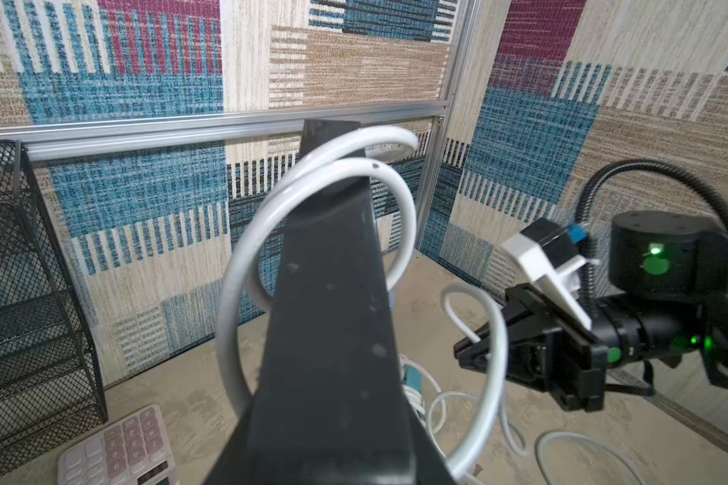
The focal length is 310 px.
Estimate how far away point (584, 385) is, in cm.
26.0
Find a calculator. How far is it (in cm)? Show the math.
Pixel: (117, 464)
Edge pixels: (64, 451), (171, 451)
Apparent span = 171 - 64 = 107 px
True span ~ 13.6 cm
Distance from the camera = focal length * true span / apparent span = 310 * 13.6 / 107 = 39.4 cm
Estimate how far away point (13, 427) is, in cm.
39.5
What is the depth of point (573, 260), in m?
0.25
